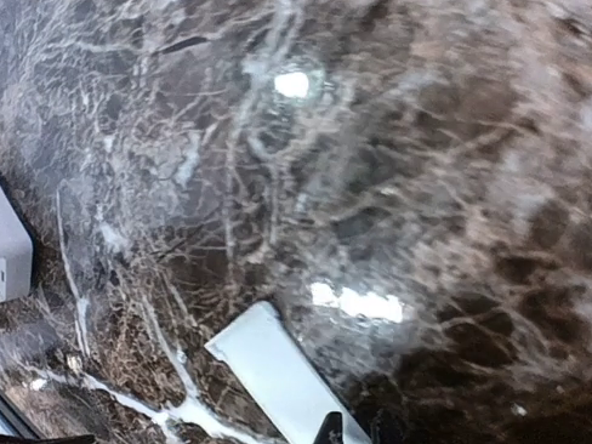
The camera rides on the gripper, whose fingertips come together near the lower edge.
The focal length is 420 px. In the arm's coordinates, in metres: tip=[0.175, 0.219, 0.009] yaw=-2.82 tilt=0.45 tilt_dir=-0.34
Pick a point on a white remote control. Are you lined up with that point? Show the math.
White remote control: pixel (6, 243)
Going straight down, the gripper lands at: (364, 419)
Error right in the image ≈ -0.156 m
Error up in the image ≈ 0.035 m
Image right, in the arm's axes = (cos(yaw), sin(yaw)) = (cos(-2.82), sin(-2.82)) = (-0.949, -0.316)
Image up, in the arm's axes = (-sin(yaw), cos(yaw)) = (0.316, -0.949)
Move = error right × image right + error up × image up = -0.156 × (-0.949, -0.316) + 0.035 × (0.316, -0.949) = (0.159, 0.016) m
New position = tip + move = (0.175, 0.219) + (0.159, 0.016) = (0.334, 0.235) m
Length of the move = √(0.159² + 0.016²) = 0.160 m
Lined up (within 0.02 m)? 0.160 ≥ 0.02, so no
